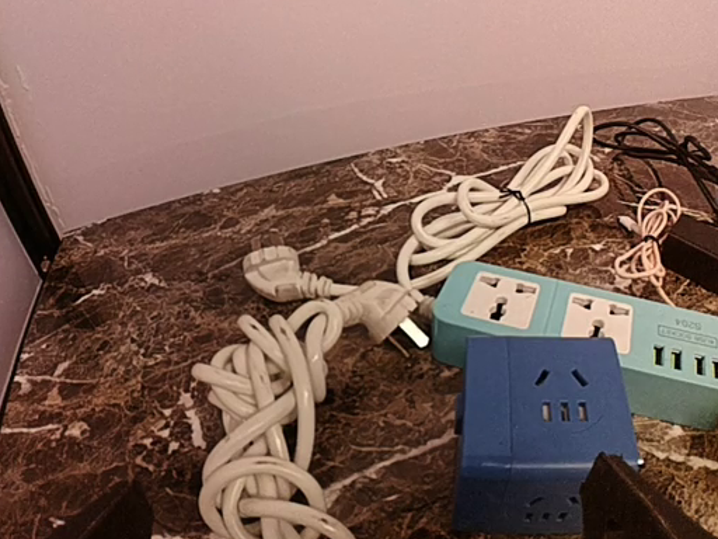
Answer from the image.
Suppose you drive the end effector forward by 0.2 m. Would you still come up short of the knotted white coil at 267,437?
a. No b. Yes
a. No
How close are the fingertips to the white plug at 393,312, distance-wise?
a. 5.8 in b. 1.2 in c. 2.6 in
a. 5.8 in
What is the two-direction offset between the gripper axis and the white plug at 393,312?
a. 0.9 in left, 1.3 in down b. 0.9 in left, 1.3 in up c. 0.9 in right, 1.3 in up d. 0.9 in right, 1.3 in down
d. 0.9 in right, 1.3 in down
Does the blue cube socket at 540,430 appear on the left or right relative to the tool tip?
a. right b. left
a. right
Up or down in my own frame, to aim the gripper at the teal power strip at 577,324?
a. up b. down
b. down
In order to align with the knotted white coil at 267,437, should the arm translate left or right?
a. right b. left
b. left
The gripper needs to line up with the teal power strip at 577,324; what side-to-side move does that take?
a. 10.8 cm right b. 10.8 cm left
a. 10.8 cm right
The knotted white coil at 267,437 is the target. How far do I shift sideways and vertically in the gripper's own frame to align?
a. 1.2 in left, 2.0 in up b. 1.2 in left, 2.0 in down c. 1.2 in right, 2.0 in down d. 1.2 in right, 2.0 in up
b. 1.2 in left, 2.0 in down
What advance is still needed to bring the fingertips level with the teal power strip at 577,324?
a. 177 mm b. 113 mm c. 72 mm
b. 113 mm
